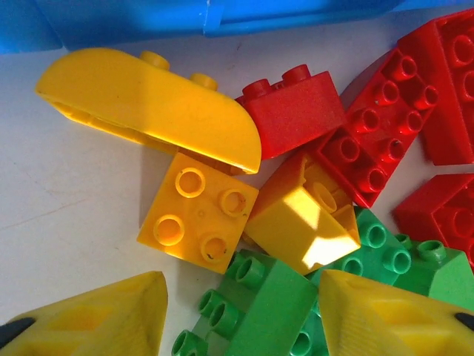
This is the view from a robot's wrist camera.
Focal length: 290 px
Is the closest approach of the TCP's axis to the yellow lego @ (301, 222) within 3.6cm? Reply YES or NO.

YES.

Could you estimate how far the green brick @ (254, 315) is from the fingertips of the gripper? Give it in centimetres.

1.0cm away.

Compute the depth of the yellow lego @ (301, 222) in camera coordinates. Give it in centimetres.

9.8cm from the camera.

